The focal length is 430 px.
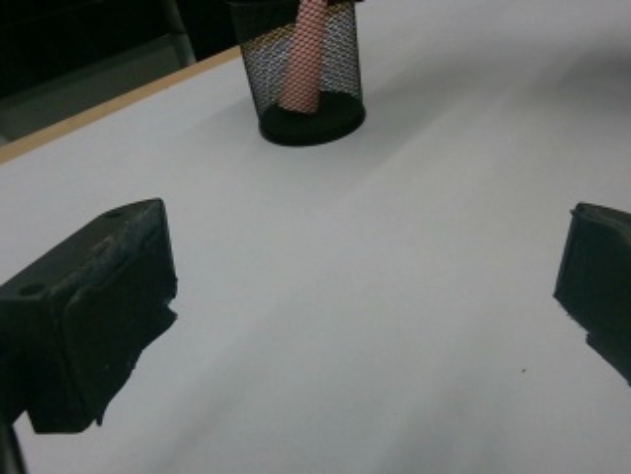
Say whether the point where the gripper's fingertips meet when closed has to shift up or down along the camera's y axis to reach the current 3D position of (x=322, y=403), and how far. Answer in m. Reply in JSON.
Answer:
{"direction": "down", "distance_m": 0.066}

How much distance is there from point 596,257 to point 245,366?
0.136m

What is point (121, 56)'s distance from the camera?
1.652 m

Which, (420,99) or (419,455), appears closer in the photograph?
(419,455)

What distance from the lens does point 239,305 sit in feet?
0.660

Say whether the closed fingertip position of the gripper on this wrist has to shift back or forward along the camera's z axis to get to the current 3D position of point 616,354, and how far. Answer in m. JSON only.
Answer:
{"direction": "back", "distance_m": 0.034}

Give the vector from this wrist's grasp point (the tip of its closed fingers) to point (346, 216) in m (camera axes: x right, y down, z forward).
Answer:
(0.007, -0.007, 0.133)

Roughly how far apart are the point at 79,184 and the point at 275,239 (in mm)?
174

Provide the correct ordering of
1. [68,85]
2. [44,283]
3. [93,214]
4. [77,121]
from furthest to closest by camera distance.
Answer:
[68,85] > [77,121] > [93,214] > [44,283]

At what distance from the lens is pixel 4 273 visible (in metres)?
0.247

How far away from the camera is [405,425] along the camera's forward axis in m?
0.146

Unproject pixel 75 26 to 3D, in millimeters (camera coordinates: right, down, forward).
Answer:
(-851, -748, 1558)

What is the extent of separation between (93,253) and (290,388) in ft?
0.362

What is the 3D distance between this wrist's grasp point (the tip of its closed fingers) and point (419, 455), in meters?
0.085

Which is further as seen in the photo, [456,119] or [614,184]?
[456,119]

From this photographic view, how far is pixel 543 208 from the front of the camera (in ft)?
0.724

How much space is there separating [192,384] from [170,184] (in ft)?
0.539

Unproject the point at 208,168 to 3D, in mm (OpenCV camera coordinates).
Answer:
(-75, -48, 306)

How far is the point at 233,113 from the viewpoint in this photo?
375 mm

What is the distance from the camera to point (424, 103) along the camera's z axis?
337mm

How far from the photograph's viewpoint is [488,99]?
1.067ft

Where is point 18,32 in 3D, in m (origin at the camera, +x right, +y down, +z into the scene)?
(-0.975, -0.672, 1.451)

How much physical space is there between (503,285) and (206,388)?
13.3 centimetres

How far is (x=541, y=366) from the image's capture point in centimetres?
15.3

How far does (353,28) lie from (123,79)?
1.643 m

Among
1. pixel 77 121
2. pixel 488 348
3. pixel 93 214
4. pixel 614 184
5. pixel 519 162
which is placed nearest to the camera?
pixel 488 348
